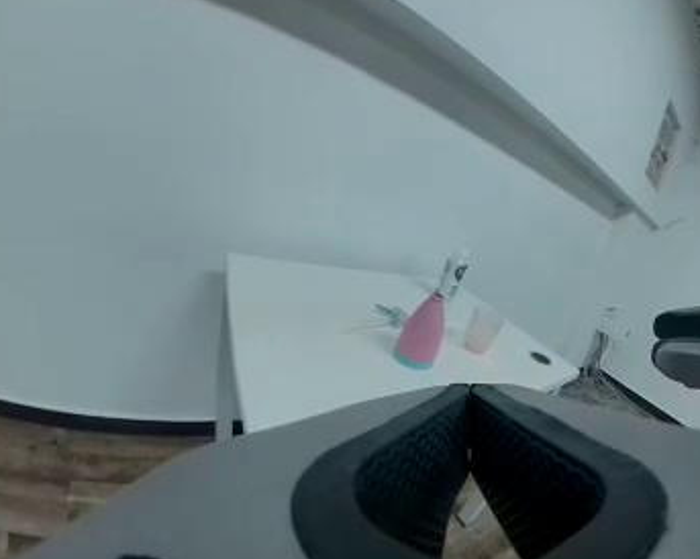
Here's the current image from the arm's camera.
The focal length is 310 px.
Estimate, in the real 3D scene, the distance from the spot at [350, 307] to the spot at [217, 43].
About 71.0 centimetres
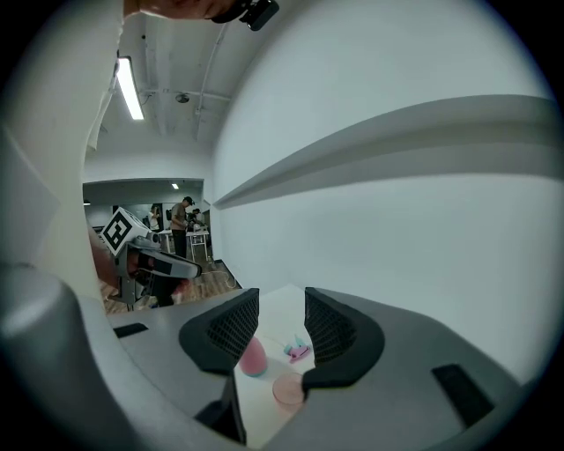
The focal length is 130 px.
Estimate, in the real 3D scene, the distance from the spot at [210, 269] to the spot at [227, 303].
About 320.2 centimetres
